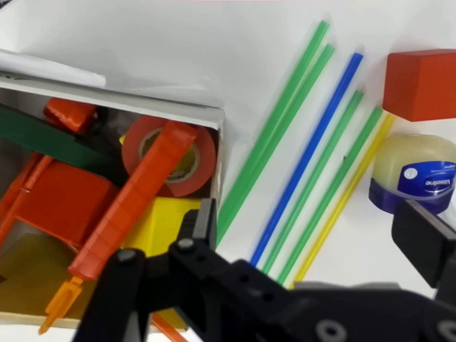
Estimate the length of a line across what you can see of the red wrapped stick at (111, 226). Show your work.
Real size ≈ 2.1 cm
Opposite edges: (101, 219), (126, 237)
Size in pixels = sqrt((126 - 101)^2 + (237 - 219)^2) = 31 px
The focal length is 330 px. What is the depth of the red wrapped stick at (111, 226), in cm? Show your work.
Depth = focal length * real size / size in pixels = 330 * 2.1 / 31 = 22.4 cm
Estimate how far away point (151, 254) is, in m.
0.232
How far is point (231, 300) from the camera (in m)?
0.086
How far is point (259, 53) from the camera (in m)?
0.275
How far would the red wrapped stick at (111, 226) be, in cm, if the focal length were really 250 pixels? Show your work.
Depth = focal length * real size / size in pixels = 250 * 2.1 / 31 = 16.9 cm
